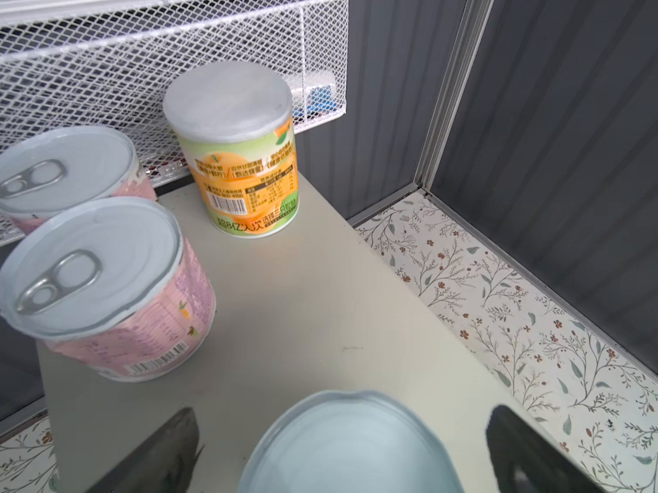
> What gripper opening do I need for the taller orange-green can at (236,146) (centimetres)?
About 7.0 cm across.
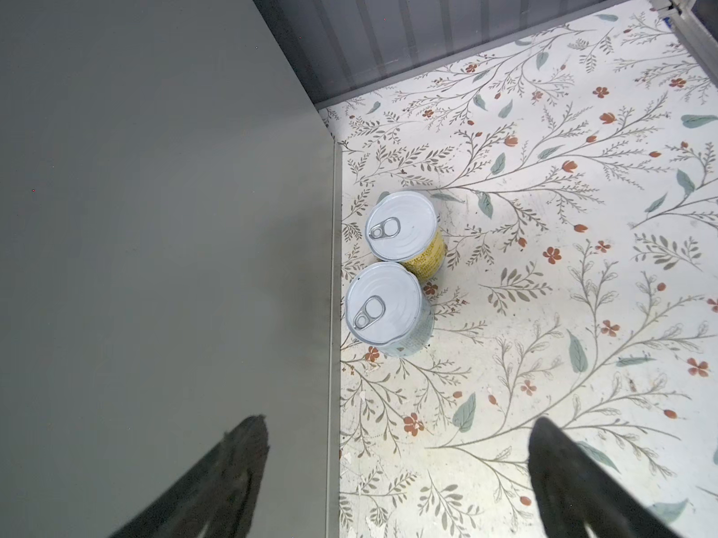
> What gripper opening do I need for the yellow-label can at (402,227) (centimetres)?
About 8.8 cm across.
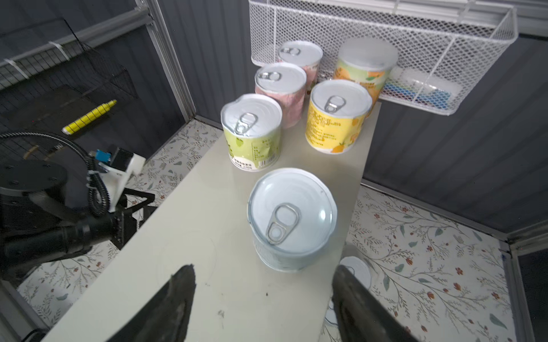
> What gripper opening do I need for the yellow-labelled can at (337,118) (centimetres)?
About 7.0 cm across.
